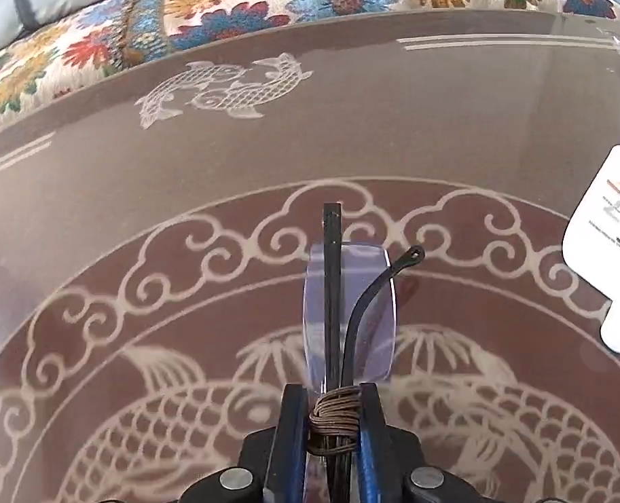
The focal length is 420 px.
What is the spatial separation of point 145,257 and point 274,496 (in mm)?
127

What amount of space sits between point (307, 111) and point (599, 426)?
201 millimetres

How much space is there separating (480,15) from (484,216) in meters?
0.244

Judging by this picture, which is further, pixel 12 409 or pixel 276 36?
pixel 276 36

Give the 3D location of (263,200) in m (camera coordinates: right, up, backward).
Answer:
(-0.020, 0.022, -0.182)

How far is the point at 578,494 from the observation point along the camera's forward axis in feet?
0.312

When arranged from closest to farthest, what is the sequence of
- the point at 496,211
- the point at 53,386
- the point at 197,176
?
the point at 53,386
the point at 496,211
the point at 197,176

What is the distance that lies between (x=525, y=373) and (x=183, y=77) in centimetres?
27.0

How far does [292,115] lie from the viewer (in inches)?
8.64

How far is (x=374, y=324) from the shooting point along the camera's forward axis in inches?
5.34

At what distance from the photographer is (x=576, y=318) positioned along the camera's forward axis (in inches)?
5.20

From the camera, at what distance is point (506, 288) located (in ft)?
0.469

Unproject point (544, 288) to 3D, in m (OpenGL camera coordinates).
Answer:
(0.089, -0.012, -0.141)

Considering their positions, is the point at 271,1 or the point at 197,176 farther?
the point at 271,1

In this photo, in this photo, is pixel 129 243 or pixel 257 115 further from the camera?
pixel 257 115

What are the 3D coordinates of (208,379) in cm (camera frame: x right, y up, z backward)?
(-3.5, -4.3, -13.5)

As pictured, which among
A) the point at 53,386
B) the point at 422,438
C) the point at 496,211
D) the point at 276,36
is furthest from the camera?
the point at 276,36

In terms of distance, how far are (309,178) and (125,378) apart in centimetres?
11.5

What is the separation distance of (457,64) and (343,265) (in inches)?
7.10

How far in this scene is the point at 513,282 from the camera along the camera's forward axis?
144 mm

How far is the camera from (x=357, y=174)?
0.609 feet

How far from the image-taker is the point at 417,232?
6.39 inches

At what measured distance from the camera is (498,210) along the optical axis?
16.6cm
